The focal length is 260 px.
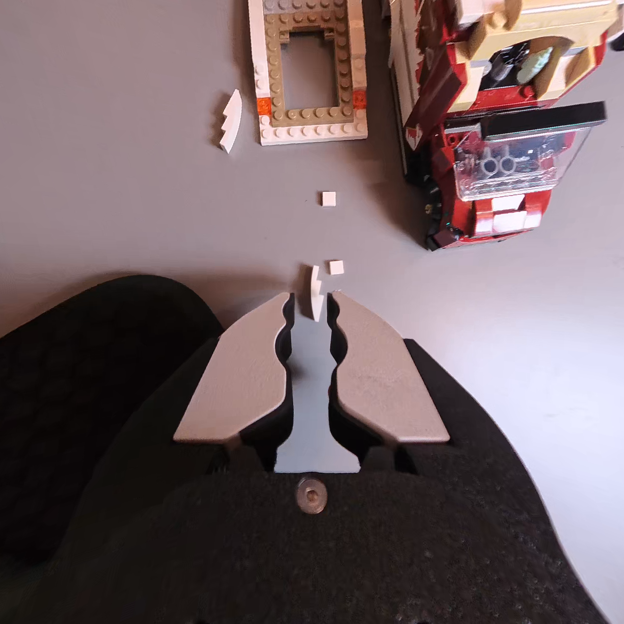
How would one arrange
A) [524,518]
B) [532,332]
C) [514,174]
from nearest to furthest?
[524,518]
[514,174]
[532,332]

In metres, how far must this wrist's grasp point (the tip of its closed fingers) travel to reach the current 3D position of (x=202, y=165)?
0.105

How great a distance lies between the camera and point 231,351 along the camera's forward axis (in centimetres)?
8.9

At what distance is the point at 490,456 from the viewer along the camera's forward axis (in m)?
0.060

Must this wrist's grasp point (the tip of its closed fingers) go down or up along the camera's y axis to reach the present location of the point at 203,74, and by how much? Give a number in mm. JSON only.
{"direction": "up", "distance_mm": 135}

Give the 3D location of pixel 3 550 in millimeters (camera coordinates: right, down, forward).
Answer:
(-164, 127, 139)

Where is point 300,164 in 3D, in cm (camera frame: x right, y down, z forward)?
(-0.7, -9.1, 16.1)

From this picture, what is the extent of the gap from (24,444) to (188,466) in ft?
0.505

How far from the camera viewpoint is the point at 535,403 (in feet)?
0.542

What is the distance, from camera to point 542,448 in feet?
0.543

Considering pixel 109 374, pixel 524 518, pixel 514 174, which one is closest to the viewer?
pixel 524 518

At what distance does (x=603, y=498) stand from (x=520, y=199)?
197 millimetres

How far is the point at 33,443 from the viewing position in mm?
139

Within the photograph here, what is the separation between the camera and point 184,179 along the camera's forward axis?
0.159 metres

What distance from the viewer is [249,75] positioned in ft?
0.522

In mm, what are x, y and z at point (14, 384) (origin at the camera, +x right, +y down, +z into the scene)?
(-157, 38, 139)

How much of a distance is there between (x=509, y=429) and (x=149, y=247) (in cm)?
25.1

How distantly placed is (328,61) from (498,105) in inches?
4.04

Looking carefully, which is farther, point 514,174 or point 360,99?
point 360,99

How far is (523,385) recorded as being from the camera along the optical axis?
0.165 m

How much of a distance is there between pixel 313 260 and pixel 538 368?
0.515 ft

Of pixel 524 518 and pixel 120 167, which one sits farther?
pixel 120 167

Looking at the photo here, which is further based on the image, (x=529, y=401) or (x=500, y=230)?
(x=529, y=401)

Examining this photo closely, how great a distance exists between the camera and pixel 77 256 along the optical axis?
15.8cm

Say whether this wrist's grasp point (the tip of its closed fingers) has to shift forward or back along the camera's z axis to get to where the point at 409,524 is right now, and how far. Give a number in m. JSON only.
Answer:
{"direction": "back", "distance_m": 0.098}

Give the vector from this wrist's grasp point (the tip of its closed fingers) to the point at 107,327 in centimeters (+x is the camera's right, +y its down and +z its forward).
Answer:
(-10.9, 1.6, -0.4)

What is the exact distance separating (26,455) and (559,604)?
216mm
